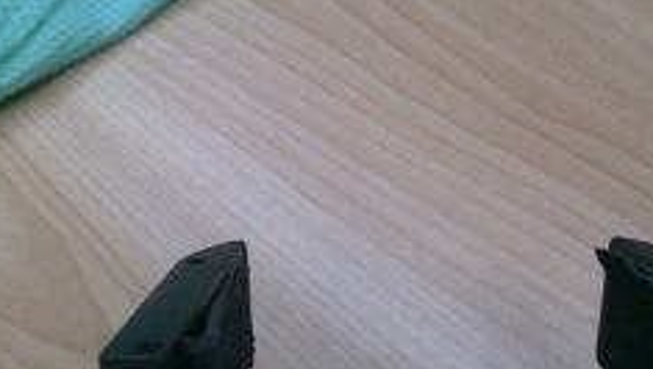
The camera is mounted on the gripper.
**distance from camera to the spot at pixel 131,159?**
About 0.150 m.

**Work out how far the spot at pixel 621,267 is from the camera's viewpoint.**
About 0.086 m.

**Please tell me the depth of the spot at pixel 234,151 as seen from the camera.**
About 0.154 m.

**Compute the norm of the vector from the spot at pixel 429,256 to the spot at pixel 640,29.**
About 0.124 m.

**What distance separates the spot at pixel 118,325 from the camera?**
About 0.126 m.

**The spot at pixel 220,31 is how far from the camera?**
About 0.177 m.

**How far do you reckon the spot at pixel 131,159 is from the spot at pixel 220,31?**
About 0.049 m.

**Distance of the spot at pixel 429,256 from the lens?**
About 0.143 m.

